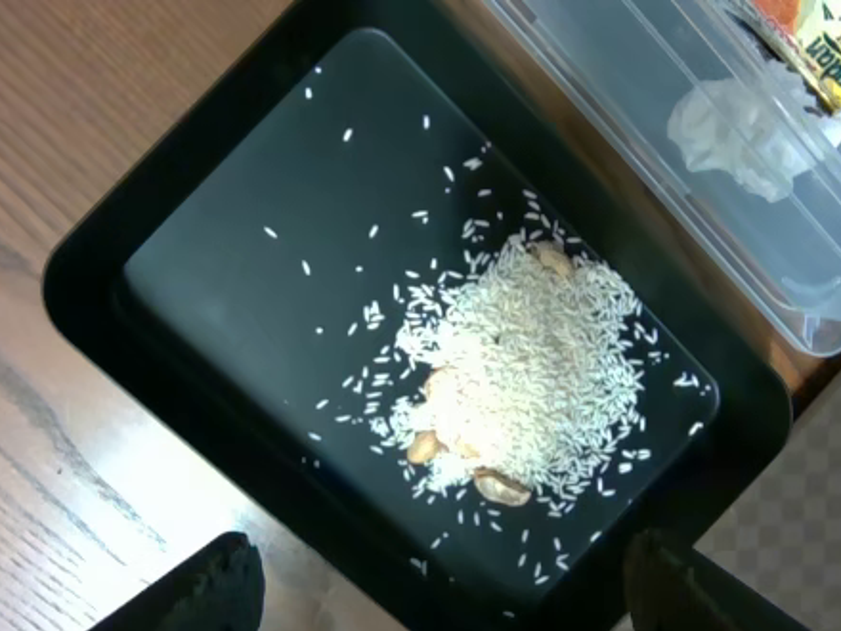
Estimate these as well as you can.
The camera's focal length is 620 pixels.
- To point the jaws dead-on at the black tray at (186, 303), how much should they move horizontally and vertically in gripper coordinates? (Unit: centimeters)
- The sideways and vertical offset from the gripper's axis to the black tray at (186, 303) is 11.0 cm to the left and 3.0 cm down.
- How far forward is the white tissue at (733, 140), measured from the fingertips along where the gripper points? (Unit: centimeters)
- Close to 17.7 cm.
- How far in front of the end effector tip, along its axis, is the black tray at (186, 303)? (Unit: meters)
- About 0.180 m along the axis.
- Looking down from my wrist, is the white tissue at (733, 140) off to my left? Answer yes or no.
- no
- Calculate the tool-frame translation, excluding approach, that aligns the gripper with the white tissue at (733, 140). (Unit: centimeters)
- The gripper should go 11.4 cm to the right and 3.8 cm up.
